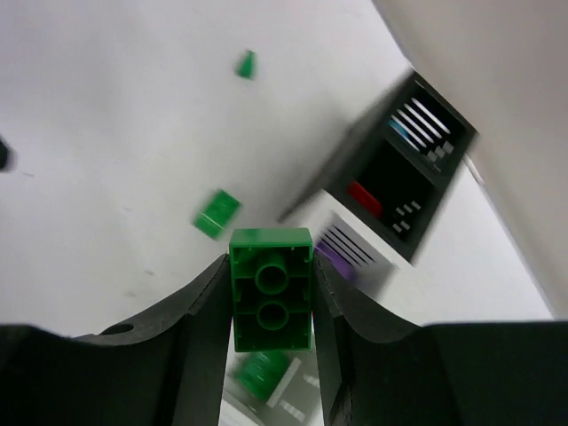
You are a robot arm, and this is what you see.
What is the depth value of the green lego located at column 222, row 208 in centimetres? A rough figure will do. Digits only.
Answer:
38
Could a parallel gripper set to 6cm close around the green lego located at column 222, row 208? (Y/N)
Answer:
Y
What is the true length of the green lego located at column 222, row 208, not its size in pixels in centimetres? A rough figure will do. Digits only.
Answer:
5
